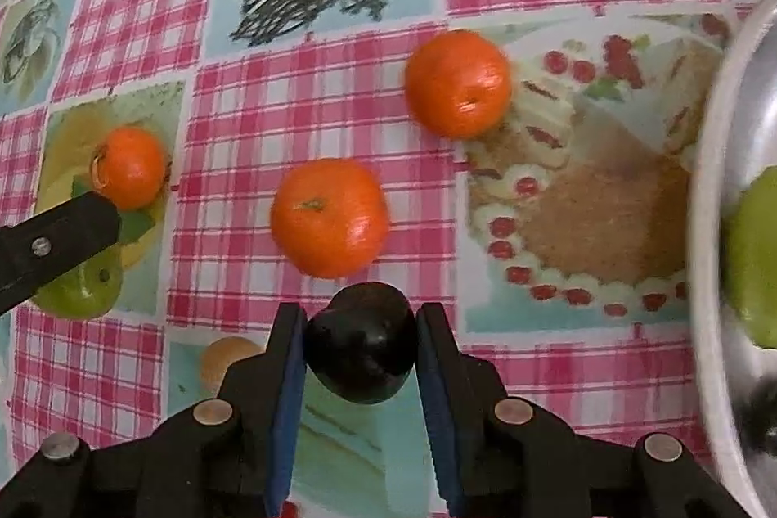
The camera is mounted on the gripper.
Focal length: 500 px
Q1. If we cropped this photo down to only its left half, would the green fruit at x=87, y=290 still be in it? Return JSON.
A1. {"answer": "yes"}

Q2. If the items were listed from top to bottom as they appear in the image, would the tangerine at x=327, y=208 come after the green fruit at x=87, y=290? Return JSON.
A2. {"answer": "no"}

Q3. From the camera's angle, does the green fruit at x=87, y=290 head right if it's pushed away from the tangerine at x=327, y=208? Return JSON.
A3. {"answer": "no"}

